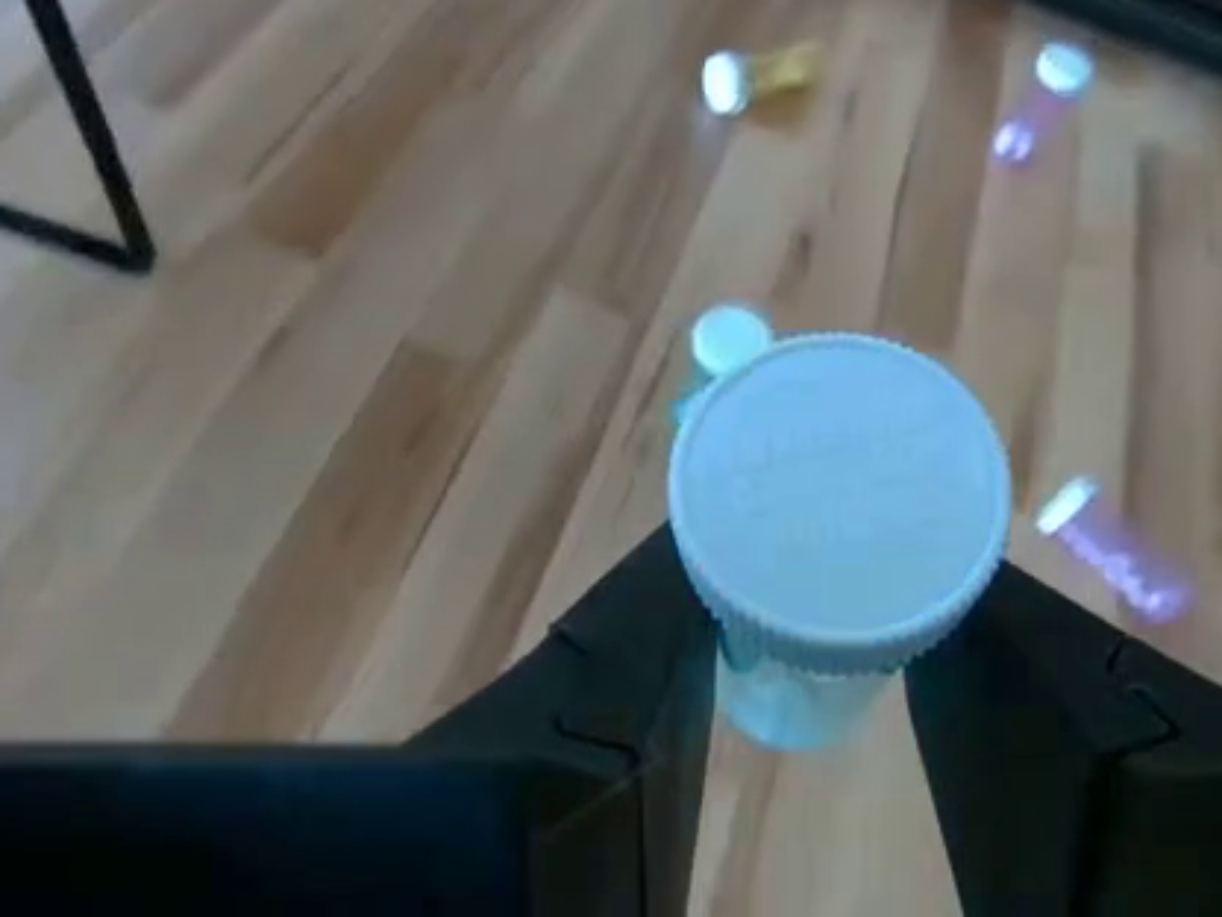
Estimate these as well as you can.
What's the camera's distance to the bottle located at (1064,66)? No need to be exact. 469 millimetres
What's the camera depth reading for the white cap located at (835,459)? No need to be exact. 77 millimetres
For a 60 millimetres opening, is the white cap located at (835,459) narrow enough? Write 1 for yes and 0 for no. 1
